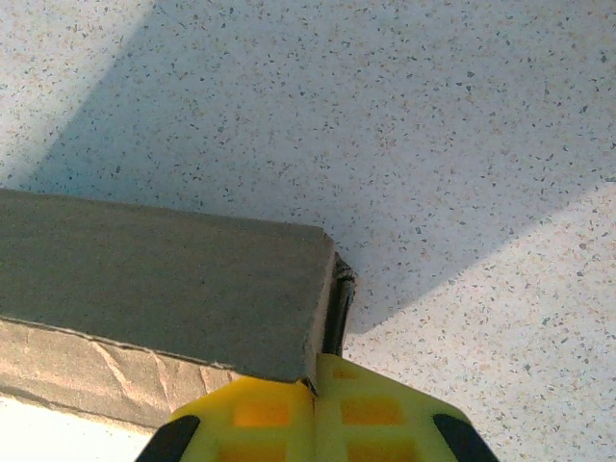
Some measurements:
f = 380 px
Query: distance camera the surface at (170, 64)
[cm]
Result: 27 cm
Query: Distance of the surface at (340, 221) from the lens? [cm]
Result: 26 cm
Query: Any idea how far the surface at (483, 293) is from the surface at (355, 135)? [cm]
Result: 13 cm
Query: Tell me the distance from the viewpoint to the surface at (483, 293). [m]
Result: 0.24 m
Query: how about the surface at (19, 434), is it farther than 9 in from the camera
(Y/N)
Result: Y
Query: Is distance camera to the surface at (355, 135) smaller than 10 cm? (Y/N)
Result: N
